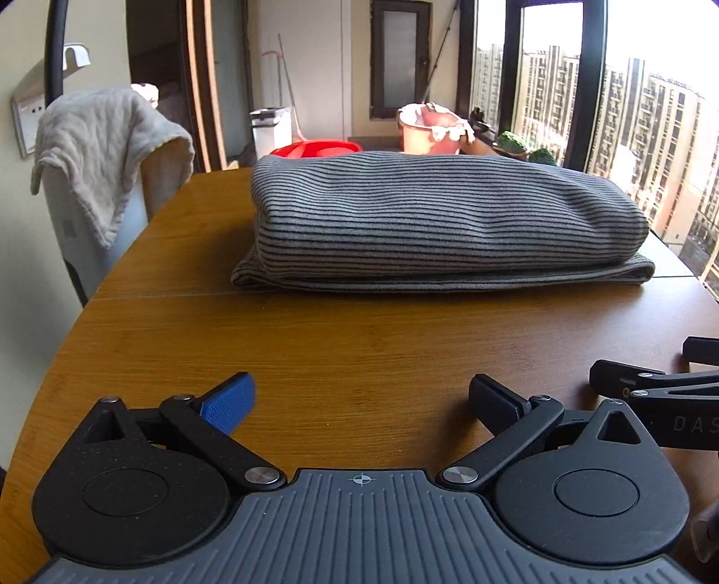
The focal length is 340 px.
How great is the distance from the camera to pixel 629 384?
0.114 m

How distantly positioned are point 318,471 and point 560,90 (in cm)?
173.9

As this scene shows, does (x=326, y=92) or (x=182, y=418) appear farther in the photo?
(x=326, y=92)

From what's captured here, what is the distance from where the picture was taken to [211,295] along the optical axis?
0.688 ft

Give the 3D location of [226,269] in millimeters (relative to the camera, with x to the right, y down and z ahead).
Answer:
(-98, -20, 233)

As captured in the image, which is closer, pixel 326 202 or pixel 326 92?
pixel 326 202

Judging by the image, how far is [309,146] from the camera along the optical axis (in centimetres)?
125.9

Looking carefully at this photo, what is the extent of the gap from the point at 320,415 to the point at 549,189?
0.215 meters

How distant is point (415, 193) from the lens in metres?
0.204

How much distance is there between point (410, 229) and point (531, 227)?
0.268 ft

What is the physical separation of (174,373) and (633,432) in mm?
200

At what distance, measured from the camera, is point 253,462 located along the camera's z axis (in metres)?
0.064

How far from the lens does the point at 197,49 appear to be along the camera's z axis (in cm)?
107.8

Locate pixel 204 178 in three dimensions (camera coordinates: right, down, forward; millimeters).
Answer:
(-205, -156, 391)

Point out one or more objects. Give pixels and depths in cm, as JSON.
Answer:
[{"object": "white bin", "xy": [269, 130], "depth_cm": 167.2}, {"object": "pink bucket", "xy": [430, 130], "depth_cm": 171.3}, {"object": "wooden table", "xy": [341, 351], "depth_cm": 17.6}, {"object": "beige towel", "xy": [108, 148], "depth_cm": 24.8}, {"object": "red basin", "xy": [315, 148], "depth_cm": 125.6}]

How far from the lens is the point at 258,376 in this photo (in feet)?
0.530

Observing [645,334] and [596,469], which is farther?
[645,334]

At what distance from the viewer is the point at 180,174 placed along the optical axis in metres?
0.373
